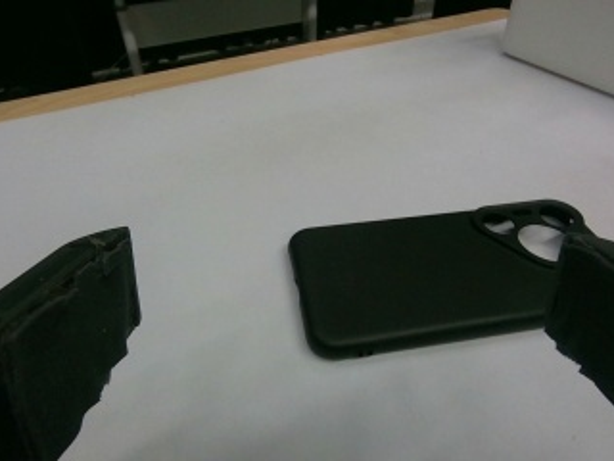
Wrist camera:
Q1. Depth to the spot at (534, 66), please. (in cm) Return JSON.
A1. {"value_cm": 42.9}

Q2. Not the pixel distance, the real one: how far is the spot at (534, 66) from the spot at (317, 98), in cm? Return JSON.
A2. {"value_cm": 23.8}

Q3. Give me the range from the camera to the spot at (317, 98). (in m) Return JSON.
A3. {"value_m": 0.371}

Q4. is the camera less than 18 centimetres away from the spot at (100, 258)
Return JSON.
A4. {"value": true}

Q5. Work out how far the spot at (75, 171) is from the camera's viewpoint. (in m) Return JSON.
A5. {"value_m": 0.283}

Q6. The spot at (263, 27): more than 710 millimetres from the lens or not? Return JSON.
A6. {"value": true}

